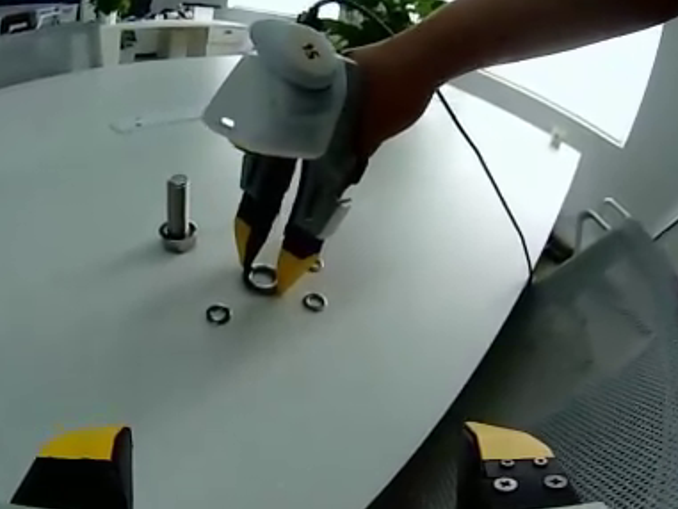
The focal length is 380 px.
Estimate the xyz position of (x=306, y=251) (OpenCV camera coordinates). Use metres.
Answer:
(-0.023, -0.002, 0.271)

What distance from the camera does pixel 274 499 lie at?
17.3 centimetres

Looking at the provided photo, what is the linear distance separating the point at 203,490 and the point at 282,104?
0.681ft

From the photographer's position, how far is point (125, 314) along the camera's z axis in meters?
0.242

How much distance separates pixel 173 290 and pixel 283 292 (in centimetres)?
8.8

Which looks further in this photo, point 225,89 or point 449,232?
point 449,232

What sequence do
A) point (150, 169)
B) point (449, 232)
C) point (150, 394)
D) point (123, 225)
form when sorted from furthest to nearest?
point (449, 232) → point (150, 169) → point (123, 225) → point (150, 394)

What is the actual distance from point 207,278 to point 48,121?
0.514m

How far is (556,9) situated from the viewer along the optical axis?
0.625ft

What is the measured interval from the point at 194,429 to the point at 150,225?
0.217 metres

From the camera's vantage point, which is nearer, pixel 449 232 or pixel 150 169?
pixel 150 169

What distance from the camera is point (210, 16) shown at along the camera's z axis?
338.1 cm

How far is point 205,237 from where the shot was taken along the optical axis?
1.106 feet

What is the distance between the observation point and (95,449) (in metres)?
0.075

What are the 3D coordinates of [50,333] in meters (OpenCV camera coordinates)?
(-0.202, 0.056, 0.206)

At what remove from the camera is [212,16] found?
11.282 ft

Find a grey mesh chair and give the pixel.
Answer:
[584, 420]

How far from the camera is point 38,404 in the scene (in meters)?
0.163
